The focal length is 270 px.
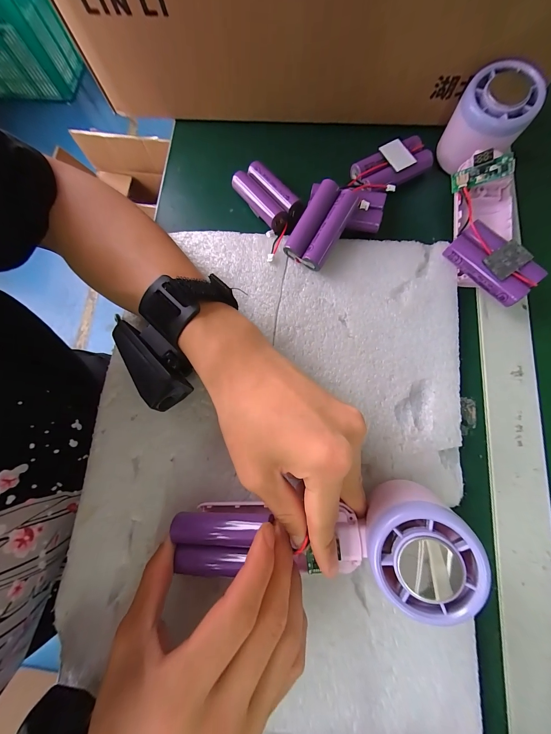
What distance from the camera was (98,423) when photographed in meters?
0.215

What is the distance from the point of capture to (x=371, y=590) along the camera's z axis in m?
0.185

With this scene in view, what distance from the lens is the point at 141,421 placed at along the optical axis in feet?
0.704

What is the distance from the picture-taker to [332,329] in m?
0.223

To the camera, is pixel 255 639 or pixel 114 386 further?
pixel 114 386

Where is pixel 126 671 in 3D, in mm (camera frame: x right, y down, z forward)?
(-72, 148, 131)

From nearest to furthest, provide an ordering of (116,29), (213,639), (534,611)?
1. (213,639)
2. (534,611)
3. (116,29)

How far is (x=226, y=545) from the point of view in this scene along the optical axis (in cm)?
16.5

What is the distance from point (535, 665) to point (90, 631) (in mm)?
298

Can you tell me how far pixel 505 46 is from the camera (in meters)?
0.221

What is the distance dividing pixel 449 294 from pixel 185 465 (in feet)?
0.832

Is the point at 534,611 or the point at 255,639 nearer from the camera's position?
the point at 255,639

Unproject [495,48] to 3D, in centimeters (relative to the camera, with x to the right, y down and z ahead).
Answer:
(18.1, -26.2, 22.1)

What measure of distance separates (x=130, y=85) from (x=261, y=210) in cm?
18.3

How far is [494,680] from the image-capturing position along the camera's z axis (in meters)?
0.174

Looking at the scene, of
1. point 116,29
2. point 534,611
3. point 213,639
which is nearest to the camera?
point 213,639

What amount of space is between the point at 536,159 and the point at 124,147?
0.909 meters

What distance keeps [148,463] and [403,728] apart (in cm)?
23.5

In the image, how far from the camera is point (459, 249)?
0.214 m

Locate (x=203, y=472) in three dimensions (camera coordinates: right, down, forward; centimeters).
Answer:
(-5.6, 8.1, 20.6)

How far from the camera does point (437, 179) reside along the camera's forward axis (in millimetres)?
258

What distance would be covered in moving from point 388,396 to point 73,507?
0.270m

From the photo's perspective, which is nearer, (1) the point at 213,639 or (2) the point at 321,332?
(1) the point at 213,639
